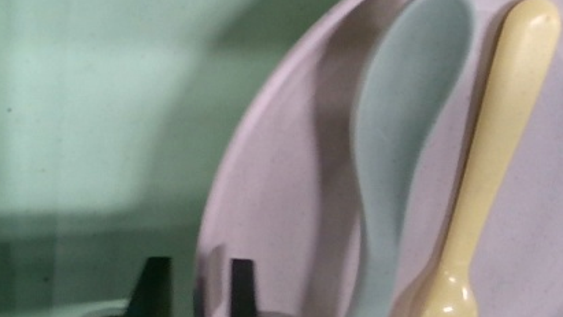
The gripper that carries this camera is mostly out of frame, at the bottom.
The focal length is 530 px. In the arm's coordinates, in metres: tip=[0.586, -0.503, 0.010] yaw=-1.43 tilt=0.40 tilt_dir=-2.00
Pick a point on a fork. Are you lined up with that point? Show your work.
Fork: at (532, 25)
Going straight down, the gripper lands at: (199, 311)
Error right in the image ≈ 0.119 m
Error up in the image ≈ 0.081 m
Image right, in the arm's axes = (cos(yaw), sin(yaw)) = (cos(-1.43), sin(-1.43)) = (0.140, -0.990)
Image up, in the arm's axes = (-sin(yaw), cos(yaw)) = (0.990, 0.140)
Move = error right × image right + error up × image up = 0.119 × (0.140, -0.990) + 0.081 × (0.990, 0.140) = (0.097, -0.106) m
Target = tip + move = (0.586, -0.503) + (0.097, -0.106) = (0.683, -0.609) m
Length of the move = √(0.097² + (-0.106)²) = 0.144 m
Lined up (within 0.02 m)? 0.144 ≥ 0.02, so no
